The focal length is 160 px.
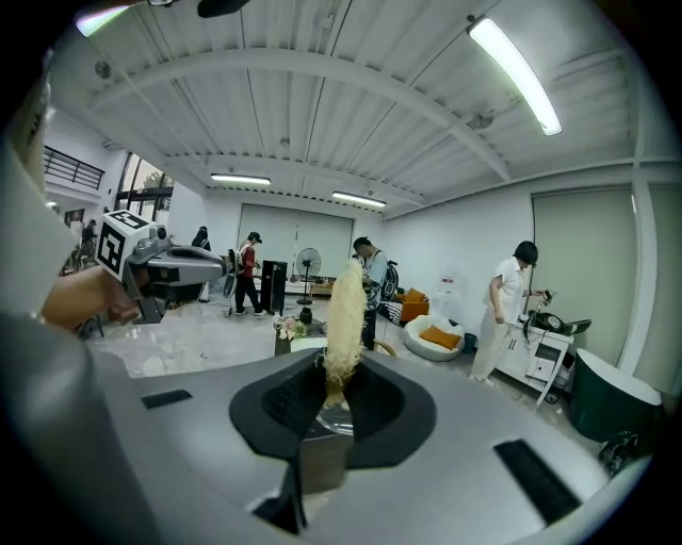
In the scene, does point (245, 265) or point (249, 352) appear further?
point (245, 265)

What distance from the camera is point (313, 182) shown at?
3547 millimetres

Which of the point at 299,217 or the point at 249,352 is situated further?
the point at 299,217

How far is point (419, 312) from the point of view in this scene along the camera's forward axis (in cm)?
331.6

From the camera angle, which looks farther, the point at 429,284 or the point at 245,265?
the point at 429,284

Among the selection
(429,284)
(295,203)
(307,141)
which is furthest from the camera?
(295,203)

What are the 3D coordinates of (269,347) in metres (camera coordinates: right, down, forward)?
(-0.999, 1.084, 1.958)

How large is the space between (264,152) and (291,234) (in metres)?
2.69

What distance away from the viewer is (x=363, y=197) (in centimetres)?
330.2

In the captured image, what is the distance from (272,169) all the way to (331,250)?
3.06 meters

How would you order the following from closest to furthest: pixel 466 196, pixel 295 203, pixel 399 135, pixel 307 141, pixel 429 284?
1. pixel 399 135
2. pixel 307 141
3. pixel 466 196
4. pixel 429 284
5. pixel 295 203

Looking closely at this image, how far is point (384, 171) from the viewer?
2.72 m

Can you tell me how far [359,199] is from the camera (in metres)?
3.31

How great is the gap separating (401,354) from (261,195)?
5.28 meters

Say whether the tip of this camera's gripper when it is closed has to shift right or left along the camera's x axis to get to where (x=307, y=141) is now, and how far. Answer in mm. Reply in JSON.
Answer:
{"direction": "left", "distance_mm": 515}

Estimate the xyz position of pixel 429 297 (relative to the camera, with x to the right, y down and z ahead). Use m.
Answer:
(1.973, 0.650, 3.308)

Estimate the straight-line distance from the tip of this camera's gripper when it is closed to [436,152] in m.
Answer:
2.85

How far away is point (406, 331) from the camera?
247.8cm

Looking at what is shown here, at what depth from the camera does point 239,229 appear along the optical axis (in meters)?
4.35

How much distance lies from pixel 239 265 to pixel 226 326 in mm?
1101

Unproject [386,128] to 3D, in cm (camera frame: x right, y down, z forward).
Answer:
(56.0, -178.1, 160.7)

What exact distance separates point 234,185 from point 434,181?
4992 millimetres

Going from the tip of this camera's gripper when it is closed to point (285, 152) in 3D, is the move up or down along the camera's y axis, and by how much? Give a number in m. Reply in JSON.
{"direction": "up", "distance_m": 2.070}

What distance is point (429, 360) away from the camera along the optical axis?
1967 mm

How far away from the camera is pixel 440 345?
79.52 inches

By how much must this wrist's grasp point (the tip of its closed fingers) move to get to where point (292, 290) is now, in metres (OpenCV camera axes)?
(-1.524, 0.611, 4.707)

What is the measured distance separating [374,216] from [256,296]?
4.41 metres
